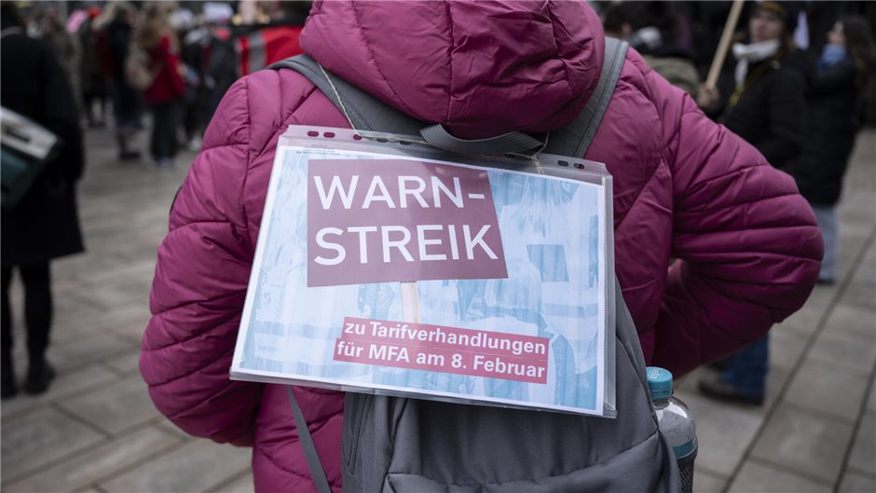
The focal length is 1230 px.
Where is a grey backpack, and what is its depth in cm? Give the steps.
Pixel: (487, 430)
Edge pixels: (443, 128), (521, 489)
Span in pixels = √((521 − 443)² + (489 − 128)²) = 369 px
Real span ≈ 31.4 cm
Distance from the camera = focal length × real span / span in pixels = 1230 × 31.4 / 369 = 104.7 cm
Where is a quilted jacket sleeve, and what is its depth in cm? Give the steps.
Pixel: (204, 290)
Edge pixels: (196, 435), (232, 86)
Span in pixels = √((232 − 196)² + (435 − 86)²) = 351 px
Real span ≈ 32.9 cm
Distance from the camera = focal length × real span / span in pixels = 1230 × 32.9 / 351 = 115.3 cm
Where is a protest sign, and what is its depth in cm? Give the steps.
Pixel: (430, 279)
Edge pixels: (256, 259), (606, 301)
Span in pixels = √((606 − 256)² + (301 − 259)²) = 353 px
Real span ≈ 30.1 cm
Distance from the camera = focal length × real span / span in pixels = 1230 × 30.1 / 353 = 104.9 cm
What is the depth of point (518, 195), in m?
1.08
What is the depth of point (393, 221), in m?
1.06
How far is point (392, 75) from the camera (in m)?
1.04
